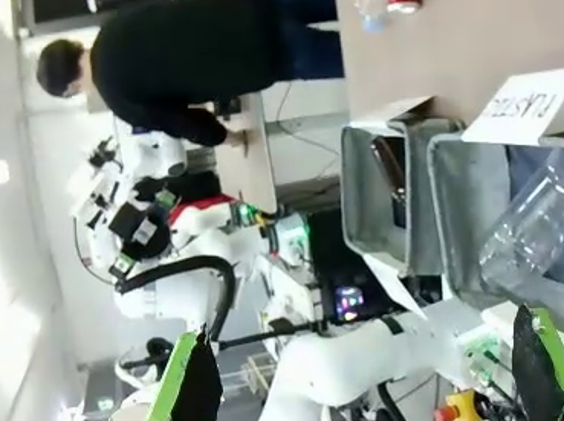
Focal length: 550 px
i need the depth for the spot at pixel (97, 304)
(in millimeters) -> 5712 mm or so.
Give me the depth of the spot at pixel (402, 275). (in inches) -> Close to 30.0 in.
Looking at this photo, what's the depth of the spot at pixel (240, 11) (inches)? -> The depth is 63.8 in.
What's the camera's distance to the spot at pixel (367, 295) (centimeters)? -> That's 253.6 cm.
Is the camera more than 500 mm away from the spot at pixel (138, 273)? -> yes
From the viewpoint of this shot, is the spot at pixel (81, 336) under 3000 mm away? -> no
